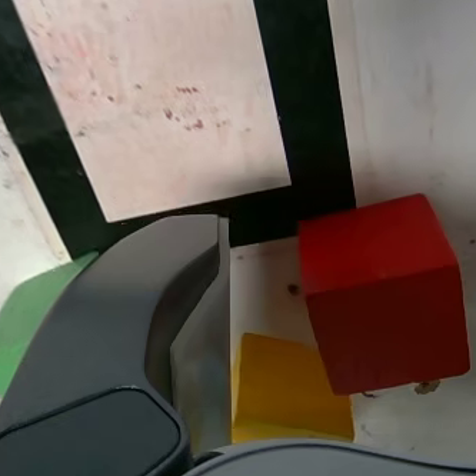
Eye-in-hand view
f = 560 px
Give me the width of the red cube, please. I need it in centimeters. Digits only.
3.6
